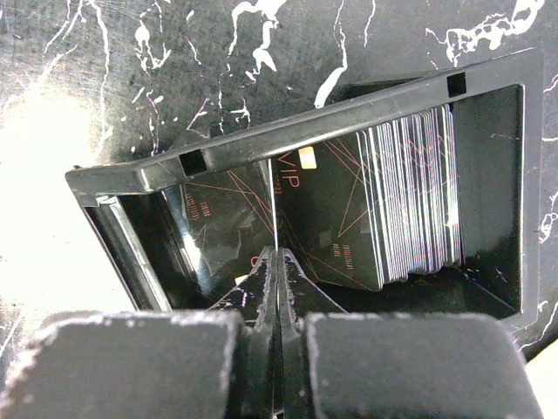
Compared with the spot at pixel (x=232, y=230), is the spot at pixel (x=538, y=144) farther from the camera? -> no
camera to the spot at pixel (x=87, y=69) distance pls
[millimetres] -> about 156 mm
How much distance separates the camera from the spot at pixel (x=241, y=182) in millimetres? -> about 166 mm
